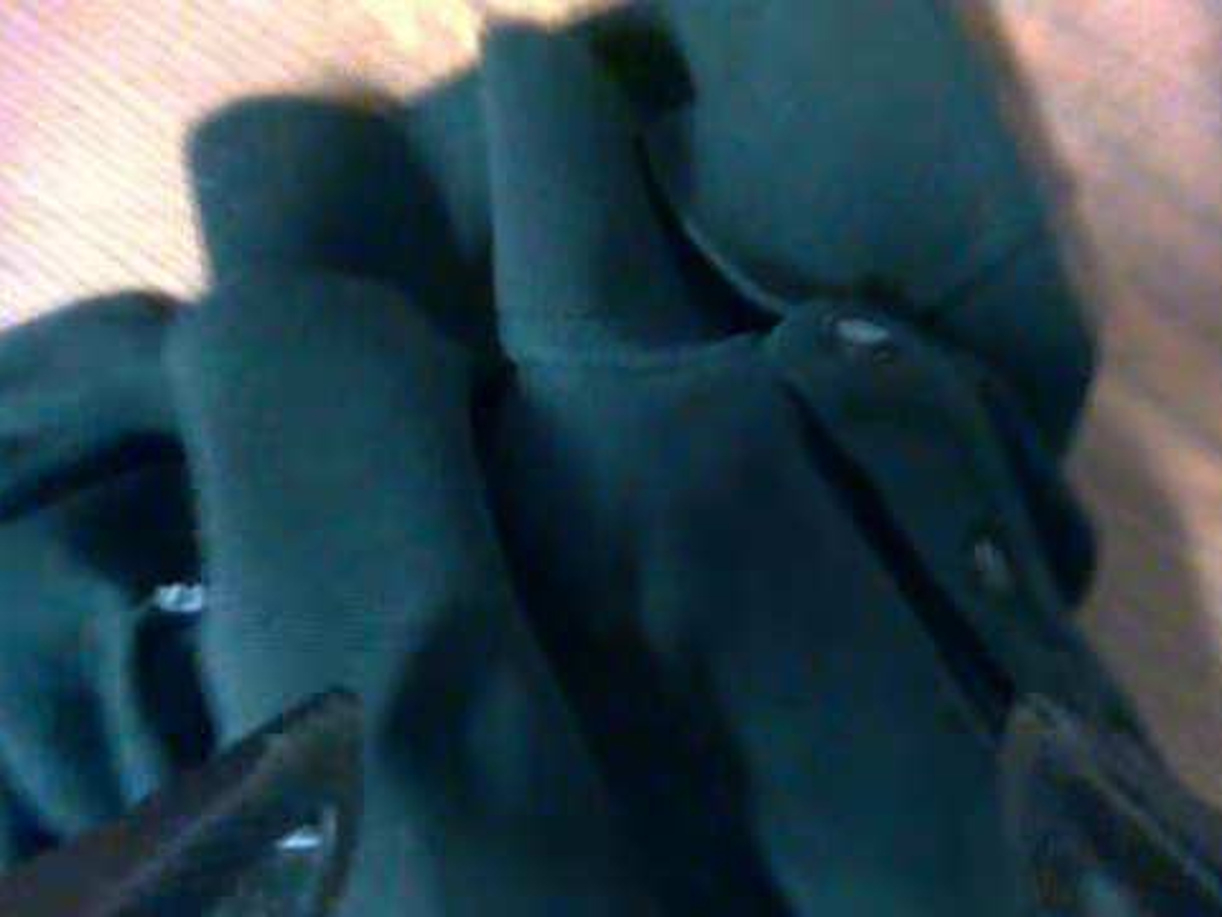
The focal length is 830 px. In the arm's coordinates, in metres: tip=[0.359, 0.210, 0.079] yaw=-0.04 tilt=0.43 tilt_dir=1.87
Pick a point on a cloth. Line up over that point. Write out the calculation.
Cloth: pixel (691, 816)
Where the gripper would land: (701, 706)
Gap right in the image ~ 0.000 m
Gap up in the image ~ -0.014 m
Image right, in the arm's axes = (cos(yaw), sin(yaw)) = (cos(-0.04), sin(-0.04)) = (0.999, -0.040)
Image up, in the arm's axes = (-sin(yaw), cos(yaw)) = (0.040, 0.999)
Move = gap right * image right + gap up * image up = 0.000 * (0.999, -0.040) + (-0.014) * (0.040, 0.999) = (-0.001, -0.014) m
Target = tip + move = (0.359, 0.210) + (-0.001, -0.014) = (0.358, 0.196) m
Length of the move = sqrt((-0.001)**2 + (-0.014)**2) = 0.014 m
Lined up before moving (within 0.02 m)? 0.014 < 0.02, so yes
